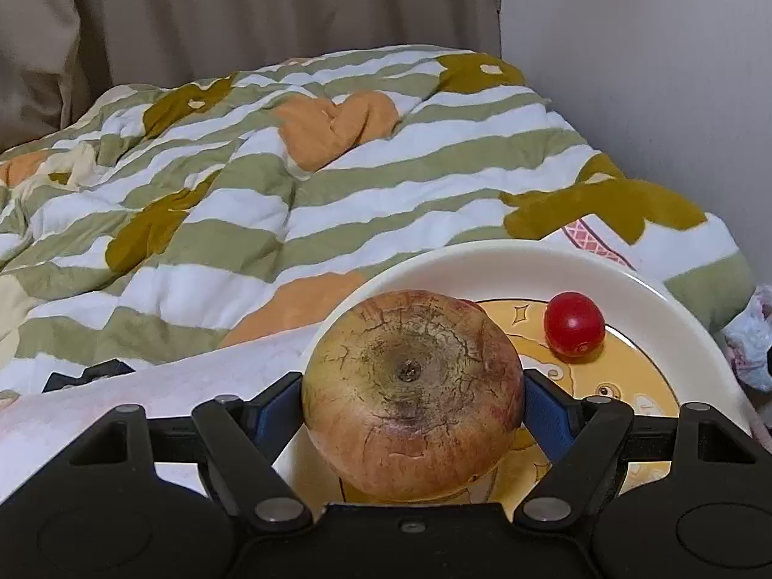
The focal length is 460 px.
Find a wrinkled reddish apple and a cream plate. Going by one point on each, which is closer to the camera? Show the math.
Wrinkled reddish apple: at (412, 396), depth ≈ 12.0 cm
Cream plate: at (536, 259), depth ≈ 23.0 cm
Compare the depths: 12.0 < 23.0
Closer to the camera: wrinkled reddish apple
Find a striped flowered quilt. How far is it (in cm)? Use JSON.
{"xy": [232, 193], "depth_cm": 56.9}
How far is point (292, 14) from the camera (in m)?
1.038
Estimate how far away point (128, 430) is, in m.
0.079
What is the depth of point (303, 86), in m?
0.881
